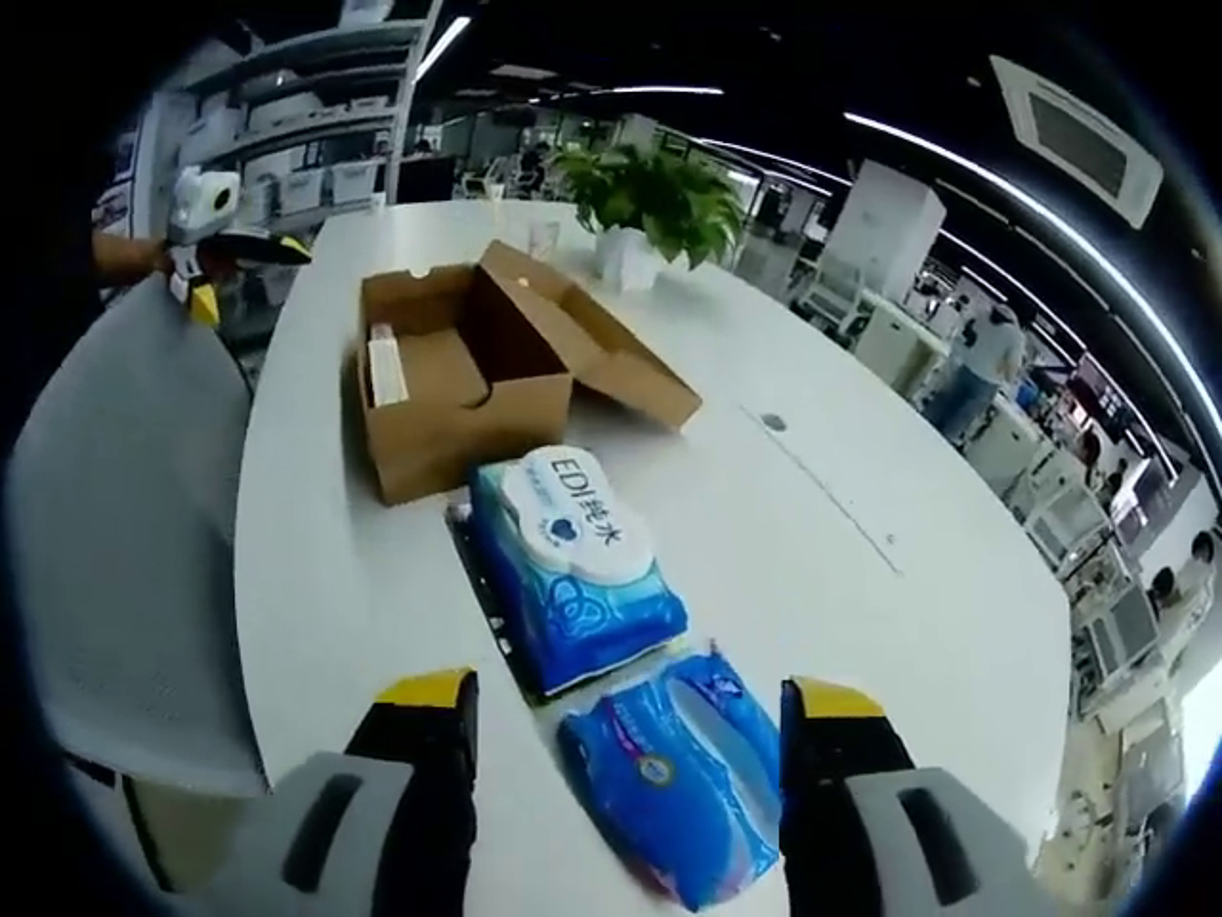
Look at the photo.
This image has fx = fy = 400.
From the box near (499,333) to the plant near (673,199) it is 448 millimetres.
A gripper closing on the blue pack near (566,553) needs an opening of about 97 millimetres.
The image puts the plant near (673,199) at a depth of 570 millimetres.
